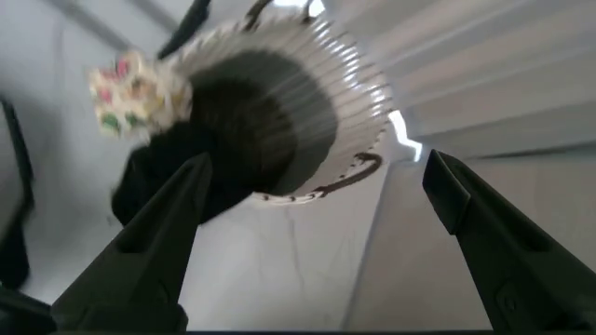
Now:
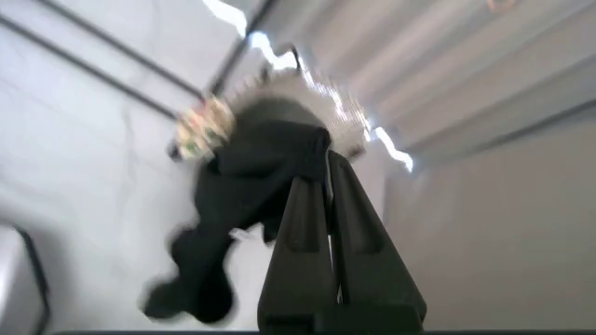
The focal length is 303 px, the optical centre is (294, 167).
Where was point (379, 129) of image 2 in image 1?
[395, 113]
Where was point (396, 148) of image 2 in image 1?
[407, 135]
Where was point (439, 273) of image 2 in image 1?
[428, 298]
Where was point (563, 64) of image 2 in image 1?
out of view
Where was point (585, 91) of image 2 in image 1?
out of view
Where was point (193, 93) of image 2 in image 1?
[162, 28]
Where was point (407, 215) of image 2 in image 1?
[404, 218]
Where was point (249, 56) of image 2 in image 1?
out of view
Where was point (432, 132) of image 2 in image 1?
[455, 126]
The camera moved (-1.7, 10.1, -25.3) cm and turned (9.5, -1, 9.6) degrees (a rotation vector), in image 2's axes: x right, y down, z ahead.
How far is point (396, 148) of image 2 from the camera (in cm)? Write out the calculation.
Match in image 1: (407, 135)
Lens distortion: small
Without the rotation = (407, 135) rotated by (-9.5, 1, -9.6) degrees = (409, 166)
Disparity in y = 166 − 148 = 18 px
Pixels from centre = 166 − 167 = -1 px
Depth = (focal length × move down − pixels from centre × move ahead) ÷ disparity = (303 × 10.1 − (-1) × (-25.3)) ÷ 18 = (3060.3 − 25.3) ÷ 18 = 3035 ÷ 18 = 168.6 cm
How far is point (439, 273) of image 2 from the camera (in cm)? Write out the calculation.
Match in image 1: (428, 298)
Lens distortion: small
Without the rotation = (428, 298) rotated by (-9.5, 1, -9.6) degrees = (473, 336)
Disparity in y = 336 − 273 = 63 px
Pixels from centre = 336 − 167 = 169 px
Depth = (focal length × move down − pixels from centre × move ahead) ÷ disparity = (303 × 10.1 − 169 × (-25.3)) ÷ 63 = (3060.3 − (-4275.7)) ÷ 63 = 7336 ÷ 63 = 116.4 cm
